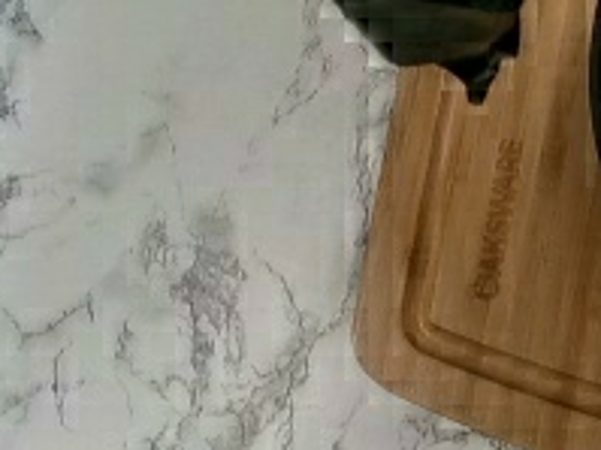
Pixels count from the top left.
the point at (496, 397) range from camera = 10in
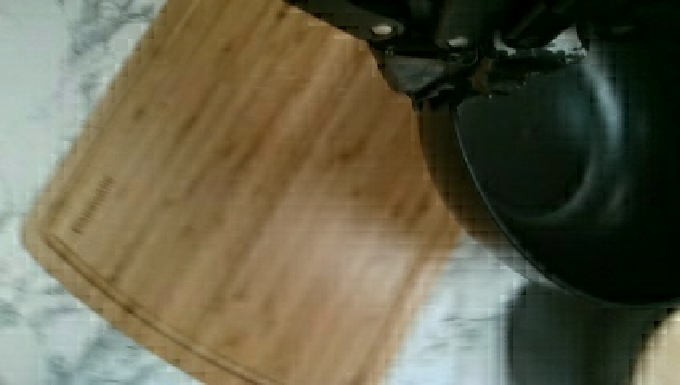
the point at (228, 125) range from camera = 16in
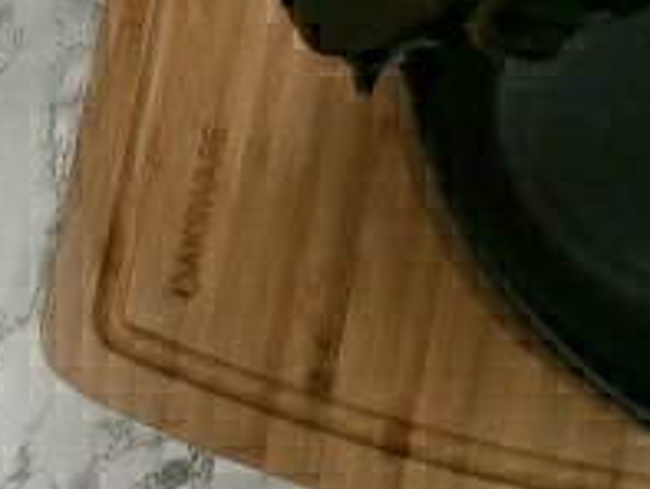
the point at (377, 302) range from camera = 11in
